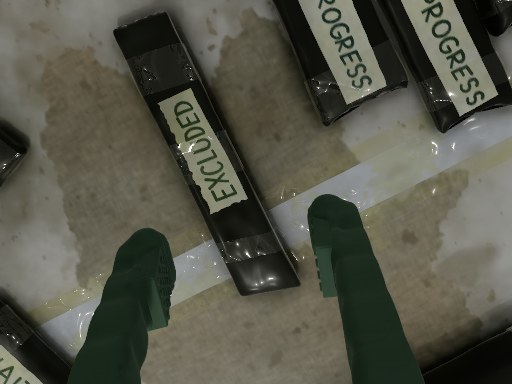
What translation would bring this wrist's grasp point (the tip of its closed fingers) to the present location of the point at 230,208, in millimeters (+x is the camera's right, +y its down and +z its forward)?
(-8, -11, 70)

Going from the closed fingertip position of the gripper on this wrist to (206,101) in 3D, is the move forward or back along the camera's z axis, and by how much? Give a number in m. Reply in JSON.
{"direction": "forward", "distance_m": 0.063}

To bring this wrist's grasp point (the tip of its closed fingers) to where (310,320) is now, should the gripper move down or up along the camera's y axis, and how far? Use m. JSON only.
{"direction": "down", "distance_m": 0.059}

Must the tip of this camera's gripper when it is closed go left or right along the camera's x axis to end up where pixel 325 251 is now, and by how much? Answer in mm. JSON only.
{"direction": "right", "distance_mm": 27}

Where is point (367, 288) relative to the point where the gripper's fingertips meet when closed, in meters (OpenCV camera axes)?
(0.034, 0.004, -0.062)

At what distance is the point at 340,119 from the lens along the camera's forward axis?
0.830ft

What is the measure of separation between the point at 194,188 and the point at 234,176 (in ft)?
0.075

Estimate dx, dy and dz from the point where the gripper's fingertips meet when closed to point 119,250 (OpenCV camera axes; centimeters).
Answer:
(-4.4, 0.1, -1.1)

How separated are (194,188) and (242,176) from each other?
27mm

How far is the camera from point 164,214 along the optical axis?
0.260 m

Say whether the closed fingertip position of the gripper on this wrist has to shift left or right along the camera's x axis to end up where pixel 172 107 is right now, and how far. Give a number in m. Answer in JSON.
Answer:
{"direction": "left", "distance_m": 0.038}

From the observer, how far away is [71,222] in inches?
10.22

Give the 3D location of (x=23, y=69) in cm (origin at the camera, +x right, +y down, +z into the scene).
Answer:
(-12.9, -6.8, 24.5)

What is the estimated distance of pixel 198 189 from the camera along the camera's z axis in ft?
0.791

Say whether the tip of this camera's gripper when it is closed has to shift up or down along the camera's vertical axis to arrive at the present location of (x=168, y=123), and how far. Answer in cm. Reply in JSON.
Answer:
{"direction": "up", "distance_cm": 5.6}

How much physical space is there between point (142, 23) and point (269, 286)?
15.7 centimetres

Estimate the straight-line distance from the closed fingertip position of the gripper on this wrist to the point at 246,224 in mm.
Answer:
72

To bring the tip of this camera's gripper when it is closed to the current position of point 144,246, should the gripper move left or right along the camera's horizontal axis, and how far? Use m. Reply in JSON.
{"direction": "left", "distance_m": 0.034}

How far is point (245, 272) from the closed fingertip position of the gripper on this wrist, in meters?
0.081

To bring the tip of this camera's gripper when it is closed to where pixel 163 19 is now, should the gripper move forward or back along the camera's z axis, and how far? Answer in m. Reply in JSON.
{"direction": "forward", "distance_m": 0.056}
